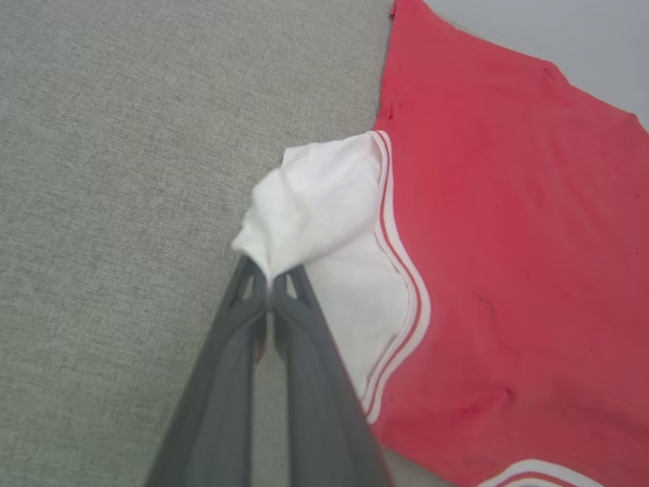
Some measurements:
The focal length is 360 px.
1. Are the camera and the point at (515,304) separated by more than 60 cm?
Options: Yes | No
No
2. From this vantage point, how far off is the point at (72,255)?
Options: 5.0 cm | 23.5 cm | 14.1 cm | 8.4 cm
14.1 cm
3. Camera distance of the point at (343,40)?
Options: 123.1 cm | 27.9 cm | 13.2 cm | 58.6 cm
27.9 cm
4. I want to know how far the point at (595,155) is from the point at (72,255).
Options: 44.7 cm | 92.0 cm | 10.6 cm | 21.7 cm
44.7 cm
5. Would the point at (350,22) be farther from the viewpoint than the point at (429,204)?
Options: No | Yes
Yes
6. How far is the point at (595,155) from me, looking through this camera?
Options: 37.1 cm | 19.8 cm | 69.5 cm | 130.2 cm
37.1 cm
